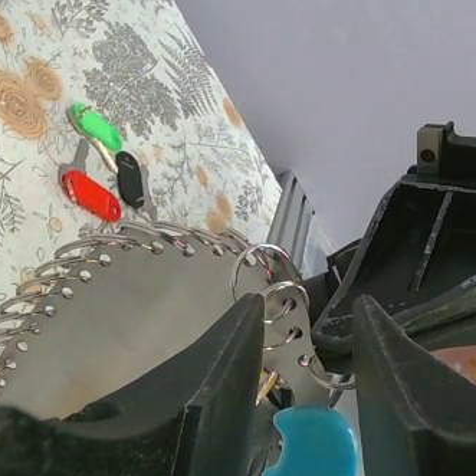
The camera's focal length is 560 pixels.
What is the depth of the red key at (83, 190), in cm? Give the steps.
Actual span ≈ 4.8 cm
Edge pixels: (62, 175), (120, 217)
Span in the image = sqrt((120 - 62)^2 + (217 - 175)^2) = 72 px
Depth = focal length * actual span / span in the image = 560 * 4.8 / 72 = 37.3 cm
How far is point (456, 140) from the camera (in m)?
0.219
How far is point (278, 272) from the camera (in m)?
0.179
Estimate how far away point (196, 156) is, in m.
0.536
